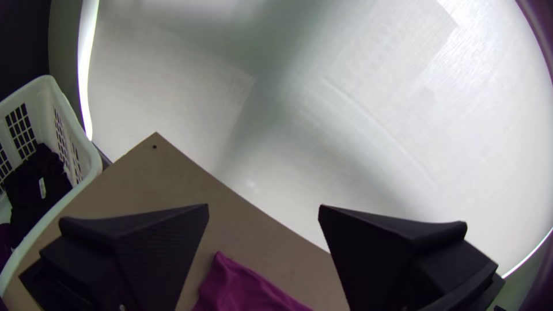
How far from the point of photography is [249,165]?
0.364 meters

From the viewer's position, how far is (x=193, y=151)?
1.278 ft

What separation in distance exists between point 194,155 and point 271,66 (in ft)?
0.801

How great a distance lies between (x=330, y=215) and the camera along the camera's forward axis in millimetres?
97

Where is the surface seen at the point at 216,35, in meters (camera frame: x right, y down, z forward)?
(-0.064, -0.174, 0.236)

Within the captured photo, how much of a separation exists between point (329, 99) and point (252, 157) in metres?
0.169

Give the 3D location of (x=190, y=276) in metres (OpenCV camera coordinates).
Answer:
(-0.087, 0.140, 0.197)

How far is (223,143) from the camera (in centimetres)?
35.3

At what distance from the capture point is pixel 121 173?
23.3 cm

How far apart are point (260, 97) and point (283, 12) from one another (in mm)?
126

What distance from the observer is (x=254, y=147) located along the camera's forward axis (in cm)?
33.7

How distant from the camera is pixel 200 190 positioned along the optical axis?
0.925ft

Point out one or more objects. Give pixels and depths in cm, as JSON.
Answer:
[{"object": "shirt", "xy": [247, 285], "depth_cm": 21.4}]

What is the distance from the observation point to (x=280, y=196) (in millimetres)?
383

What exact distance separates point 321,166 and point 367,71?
16.7 cm

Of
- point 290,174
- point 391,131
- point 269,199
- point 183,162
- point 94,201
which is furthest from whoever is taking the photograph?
point 269,199

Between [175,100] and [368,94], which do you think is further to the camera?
[175,100]

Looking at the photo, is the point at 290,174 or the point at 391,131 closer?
the point at 391,131
